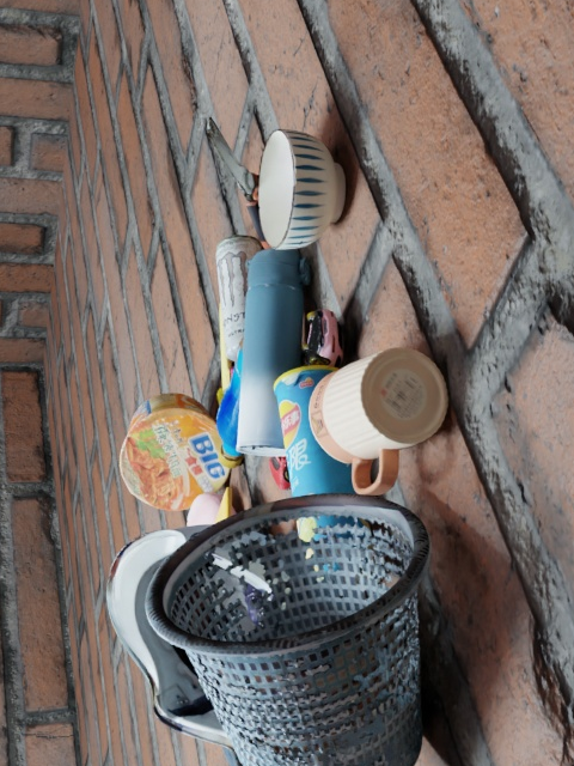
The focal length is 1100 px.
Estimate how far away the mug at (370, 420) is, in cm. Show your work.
Opposite edges: (328, 456), (440, 371)
True span across the view ≈ 11.5 cm
Apparent span = sqrt((440 - 328)^2 + (456 - 371)^2) = 141 px
Depth = focal length * true span / apparent span = 1100 * 11.5 / 141 = 89.7 cm
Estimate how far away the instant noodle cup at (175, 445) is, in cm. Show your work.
Opposite edges: (175, 393), (175, 511)
True span across the view ≈ 16.3 cm
Apparent span = 511 - 393 = 118 px
Depth = focal length * true span / apparent span = 1100 * 16.3 / 118 = 151.9 cm
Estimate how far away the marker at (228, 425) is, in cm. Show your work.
Opposite edges: (230, 382), (234, 466)
True span across the view ≈ 11.1 cm
Apparent span = sqrt((234 - 230)^2 + (466 - 382)^2) = 84 px
Depth = focal length * true span / apparent span = 1100 * 11.1 / 84 = 145.4 cm
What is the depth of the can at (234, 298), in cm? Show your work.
Opposite edges: (250, 236), (226, 358)
True span across the view ≈ 14.9 cm
Apparent span = sqrt((250 - 226)^2 + (358 - 236)^2) = 124 px
Depth = focal length * true span / apparent span = 1100 * 14.9 / 124 = 132.2 cm
